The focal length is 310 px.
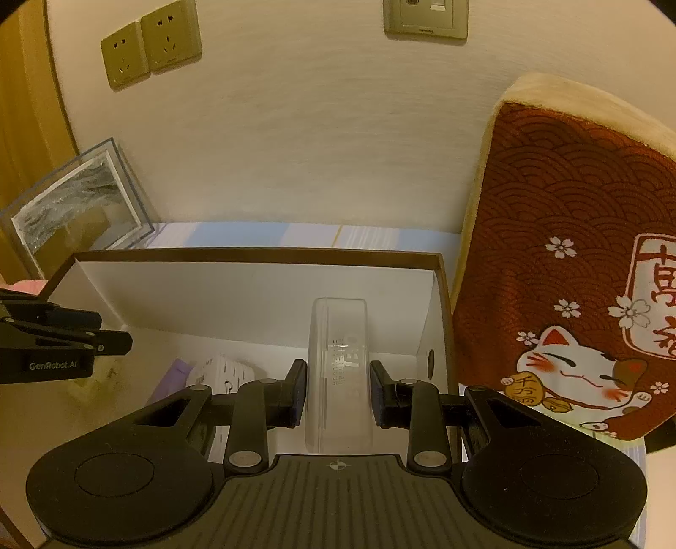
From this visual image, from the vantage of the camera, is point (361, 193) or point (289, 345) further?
point (361, 193)

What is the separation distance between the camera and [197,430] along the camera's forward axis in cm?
6.8

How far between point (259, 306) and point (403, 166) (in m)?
0.24

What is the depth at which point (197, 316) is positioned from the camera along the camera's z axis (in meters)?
0.27

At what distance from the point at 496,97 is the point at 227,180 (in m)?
0.36

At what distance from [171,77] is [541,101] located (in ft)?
1.33

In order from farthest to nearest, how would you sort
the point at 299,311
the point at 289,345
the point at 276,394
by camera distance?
the point at 289,345 → the point at 299,311 → the point at 276,394

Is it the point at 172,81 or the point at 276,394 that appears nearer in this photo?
the point at 276,394

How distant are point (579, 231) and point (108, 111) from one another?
567 mm

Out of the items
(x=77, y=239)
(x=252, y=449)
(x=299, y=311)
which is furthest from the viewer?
(x=77, y=239)

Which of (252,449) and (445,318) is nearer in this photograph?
(252,449)

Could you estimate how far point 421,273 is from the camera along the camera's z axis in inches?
7.81

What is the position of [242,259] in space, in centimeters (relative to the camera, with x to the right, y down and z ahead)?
(-6.6, -2.3, 21.2)

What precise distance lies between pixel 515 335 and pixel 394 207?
0.828ft

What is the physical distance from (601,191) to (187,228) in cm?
49.9

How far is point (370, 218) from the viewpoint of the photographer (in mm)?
409

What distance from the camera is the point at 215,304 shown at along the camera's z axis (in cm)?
25.3

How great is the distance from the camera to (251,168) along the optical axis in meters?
0.38

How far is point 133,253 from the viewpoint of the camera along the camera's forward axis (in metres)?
0.23

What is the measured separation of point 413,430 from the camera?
0.07m

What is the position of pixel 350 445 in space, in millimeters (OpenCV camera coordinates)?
(5, 58, 109)

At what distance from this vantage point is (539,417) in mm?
65

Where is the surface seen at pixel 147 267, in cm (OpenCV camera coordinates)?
(-15.9, -2.1, 23.0)
